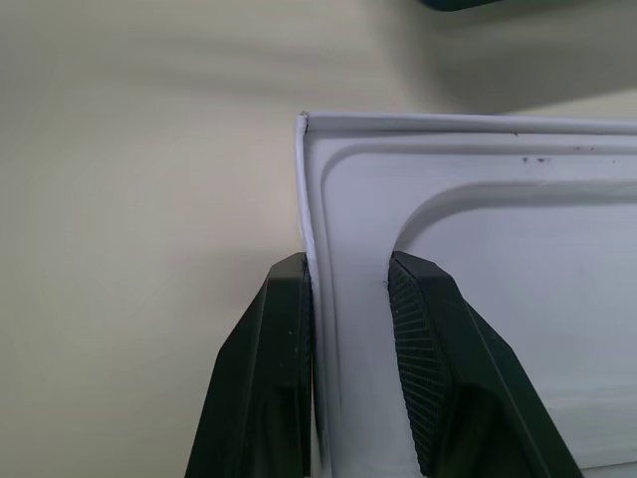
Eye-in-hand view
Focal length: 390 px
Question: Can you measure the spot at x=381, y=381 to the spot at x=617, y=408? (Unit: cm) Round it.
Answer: 6 centimeters

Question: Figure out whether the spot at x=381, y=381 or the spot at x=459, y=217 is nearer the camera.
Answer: The spot at x=381, y=381

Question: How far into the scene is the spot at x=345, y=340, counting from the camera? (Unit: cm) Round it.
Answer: 9 centimeters

